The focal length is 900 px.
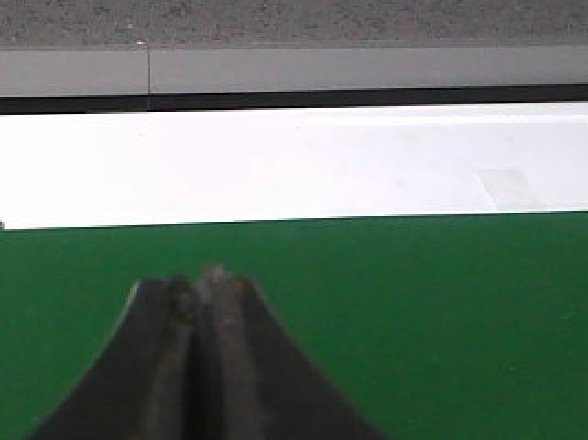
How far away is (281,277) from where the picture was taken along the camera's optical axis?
0.416 m

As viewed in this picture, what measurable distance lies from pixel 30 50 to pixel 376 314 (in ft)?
1.027

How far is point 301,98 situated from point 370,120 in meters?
0.052

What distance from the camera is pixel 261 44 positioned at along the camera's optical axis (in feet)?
1.974

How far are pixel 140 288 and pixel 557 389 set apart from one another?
1.008ft

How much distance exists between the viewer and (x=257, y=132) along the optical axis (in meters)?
0.617

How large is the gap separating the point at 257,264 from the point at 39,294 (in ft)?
0.328

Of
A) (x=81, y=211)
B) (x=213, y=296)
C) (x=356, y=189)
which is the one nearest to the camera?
(x=213, y=296)

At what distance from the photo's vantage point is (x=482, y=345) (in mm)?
396

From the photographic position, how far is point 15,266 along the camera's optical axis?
0.407 meters

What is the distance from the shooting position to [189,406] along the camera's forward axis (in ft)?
0.310

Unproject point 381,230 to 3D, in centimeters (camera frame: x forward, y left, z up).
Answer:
(44.6, -4.2, -0.4)

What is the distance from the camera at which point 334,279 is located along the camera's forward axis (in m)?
0.418

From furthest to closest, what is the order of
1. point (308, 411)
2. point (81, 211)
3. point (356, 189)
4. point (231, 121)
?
point (231, 121), point (356, 189), point (81, 211), point (308, 411)

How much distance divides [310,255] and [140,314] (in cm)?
33.0

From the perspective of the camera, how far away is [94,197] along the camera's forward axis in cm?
55.2

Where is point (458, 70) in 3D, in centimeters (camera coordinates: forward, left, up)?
(64.9, -11.6, 10.6)

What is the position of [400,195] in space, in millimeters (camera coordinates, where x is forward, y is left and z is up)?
(580, -67, 16)

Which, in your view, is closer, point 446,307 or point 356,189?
point 446,307

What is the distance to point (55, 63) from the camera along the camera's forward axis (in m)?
0.593

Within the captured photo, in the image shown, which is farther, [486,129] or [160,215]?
[486,129]

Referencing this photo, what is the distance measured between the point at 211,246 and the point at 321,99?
0.817 ft

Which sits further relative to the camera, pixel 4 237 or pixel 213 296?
pixel 4 237
